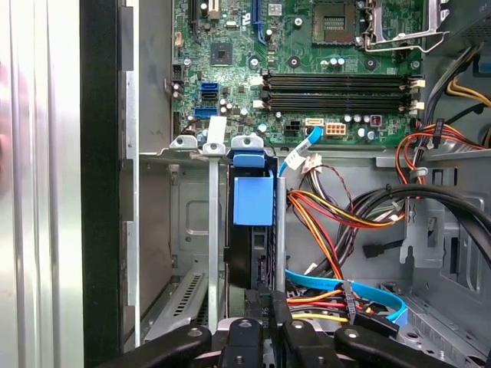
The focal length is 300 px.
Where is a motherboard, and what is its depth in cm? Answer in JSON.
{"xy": [281, 67], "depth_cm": 29.6}
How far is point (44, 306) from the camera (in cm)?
33.2
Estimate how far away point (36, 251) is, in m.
0.328
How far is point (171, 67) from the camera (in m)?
0.294
